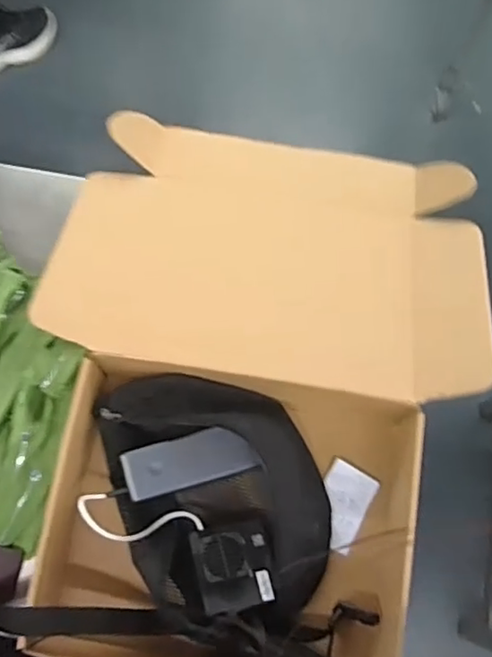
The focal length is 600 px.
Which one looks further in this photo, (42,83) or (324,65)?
(324,65)

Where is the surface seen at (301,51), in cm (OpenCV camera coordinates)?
(18.0, -89.6, 204.5)

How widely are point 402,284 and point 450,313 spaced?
2.60 inches

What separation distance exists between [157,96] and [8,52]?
533mm

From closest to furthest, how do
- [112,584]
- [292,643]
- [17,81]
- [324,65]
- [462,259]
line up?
[292,643]
[112,584]
[462,259]
[17,81]
[324,65]

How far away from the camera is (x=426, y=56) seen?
75.76 inches

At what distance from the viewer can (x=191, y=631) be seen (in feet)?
1.672

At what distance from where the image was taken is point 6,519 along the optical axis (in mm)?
593

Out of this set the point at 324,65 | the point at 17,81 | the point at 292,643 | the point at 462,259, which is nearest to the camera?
the point at 292,643

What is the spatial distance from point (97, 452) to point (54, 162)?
147.3 centimetres

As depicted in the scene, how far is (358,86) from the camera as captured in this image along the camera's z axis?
2.029 metres

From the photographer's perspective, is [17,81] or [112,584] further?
[17,81]

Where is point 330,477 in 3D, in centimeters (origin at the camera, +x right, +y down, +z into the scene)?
(8.6, 15.3, 61.2)

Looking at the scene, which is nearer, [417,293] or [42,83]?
[417,293]

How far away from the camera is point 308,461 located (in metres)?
0.605

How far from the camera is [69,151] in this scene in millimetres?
1870

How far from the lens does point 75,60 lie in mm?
1771

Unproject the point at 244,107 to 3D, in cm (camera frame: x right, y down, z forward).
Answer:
(-0.7, -71.4, 202.5)

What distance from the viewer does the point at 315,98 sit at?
2.080 meters

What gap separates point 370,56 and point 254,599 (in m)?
1.869

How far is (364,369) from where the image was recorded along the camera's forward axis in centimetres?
60.9

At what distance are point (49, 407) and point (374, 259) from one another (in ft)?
1.277

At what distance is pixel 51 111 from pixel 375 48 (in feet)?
3.352
